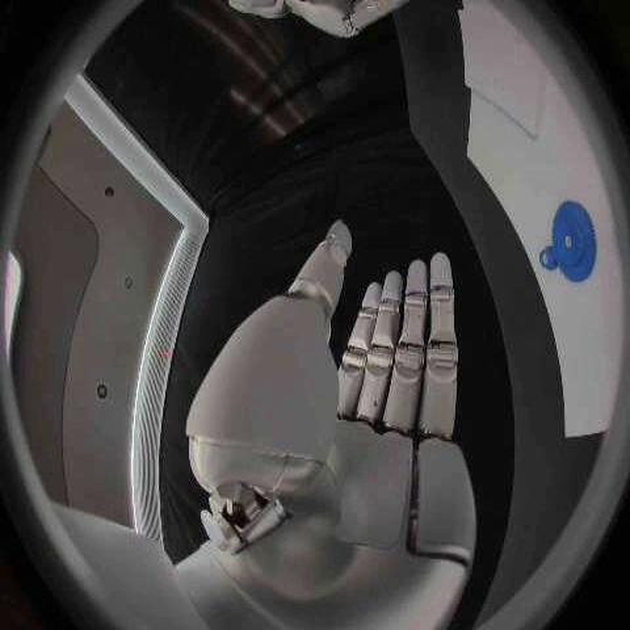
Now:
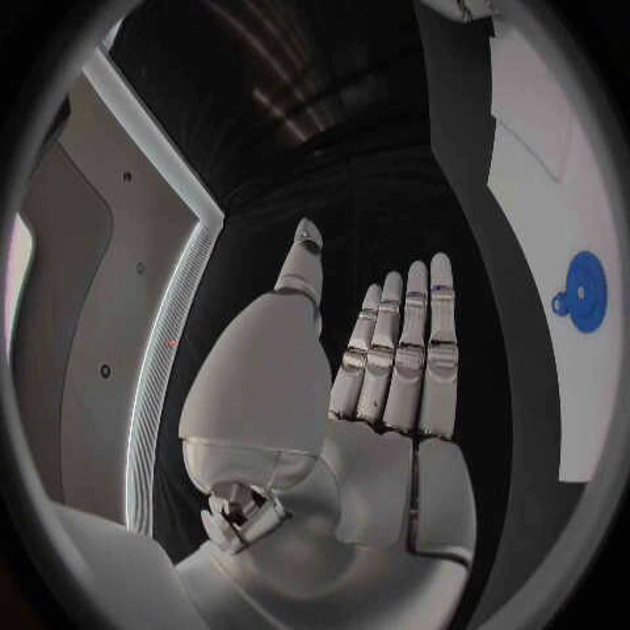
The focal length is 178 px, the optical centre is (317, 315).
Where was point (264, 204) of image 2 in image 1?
[248, 203]
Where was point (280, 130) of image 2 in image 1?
[259, 127]
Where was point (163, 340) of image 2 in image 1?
[157, 351]
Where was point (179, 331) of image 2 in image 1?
[172, 341]
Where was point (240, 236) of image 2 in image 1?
[226, 239]
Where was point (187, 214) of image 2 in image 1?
[171, 222]
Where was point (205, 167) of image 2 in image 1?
[186, 173]
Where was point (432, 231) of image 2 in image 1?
[417, 213]
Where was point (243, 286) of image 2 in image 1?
[232, 288]
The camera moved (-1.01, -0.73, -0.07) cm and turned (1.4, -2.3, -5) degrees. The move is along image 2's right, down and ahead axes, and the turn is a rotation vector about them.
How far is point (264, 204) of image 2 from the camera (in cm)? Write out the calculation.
Match in image 1: (248, 203)
Lens distortion: too large to triangulate
Estimated depth ~ 126.3 cm
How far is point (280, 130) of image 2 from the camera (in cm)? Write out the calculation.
Match in image 1: (259, 127)
Lens distortion: too large to triangulate
Estimated depth ~ 95.2 cm
